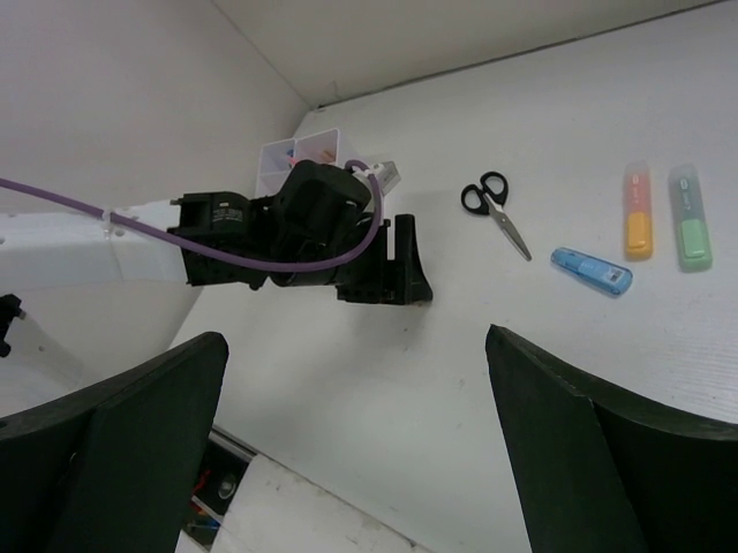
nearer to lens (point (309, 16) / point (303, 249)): point (303, 249)
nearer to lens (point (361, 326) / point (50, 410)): point (50, 410)
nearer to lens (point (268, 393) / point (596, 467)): point (596, 467)
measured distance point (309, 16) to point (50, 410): 37.4 inches
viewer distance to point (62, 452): 2.8 inches
